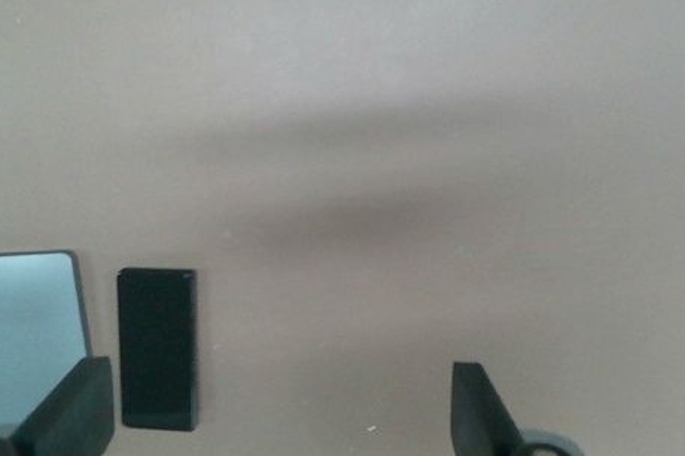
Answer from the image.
Taken left-right from the claw, the black phone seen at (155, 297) is located 14.2 cm to the left.
The fingertips would draw even with the black phone after a forward move of 35.4 cm.
